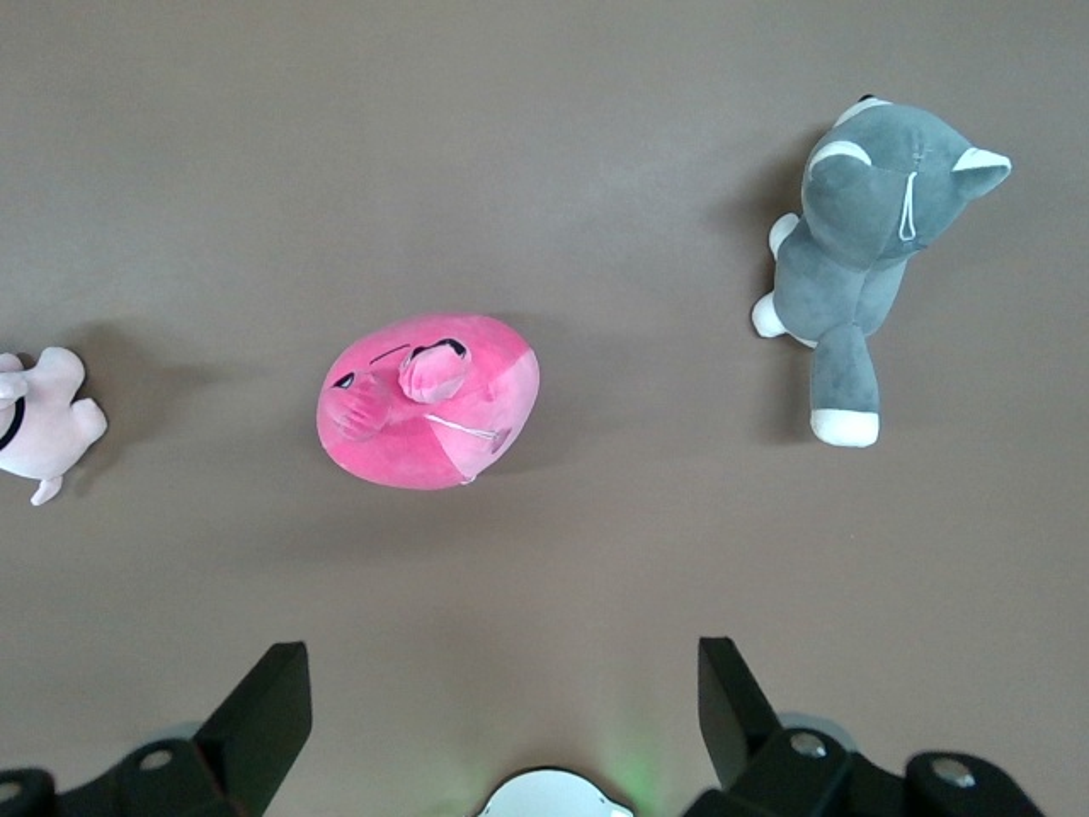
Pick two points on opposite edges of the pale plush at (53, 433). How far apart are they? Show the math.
Actual size ≈ 14.3 cm
Endpoints: (53, 348), (53, 496)
Apparent size = 496 - 348 = 148 px
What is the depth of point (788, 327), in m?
0.58
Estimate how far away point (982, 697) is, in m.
0.70
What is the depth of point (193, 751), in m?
0.11
